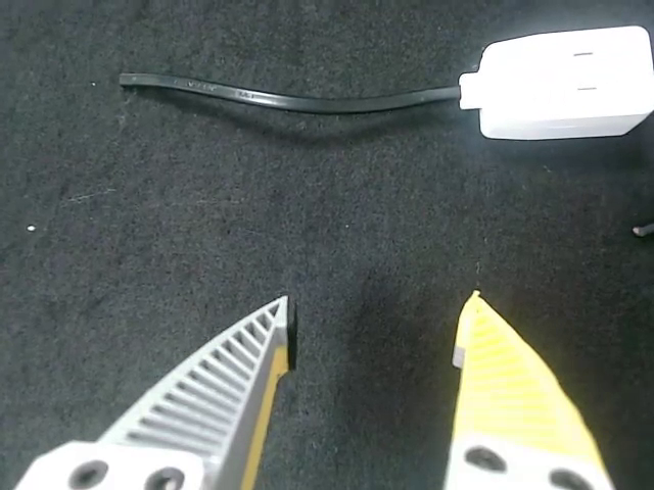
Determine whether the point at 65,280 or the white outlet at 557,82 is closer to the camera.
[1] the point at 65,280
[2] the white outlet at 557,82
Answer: 2
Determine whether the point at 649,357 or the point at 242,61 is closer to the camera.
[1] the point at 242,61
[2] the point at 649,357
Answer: 2
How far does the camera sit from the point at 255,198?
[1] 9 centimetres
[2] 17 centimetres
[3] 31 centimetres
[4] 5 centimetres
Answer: 2
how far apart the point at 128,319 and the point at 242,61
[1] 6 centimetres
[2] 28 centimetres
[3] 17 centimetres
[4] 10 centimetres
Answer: 4
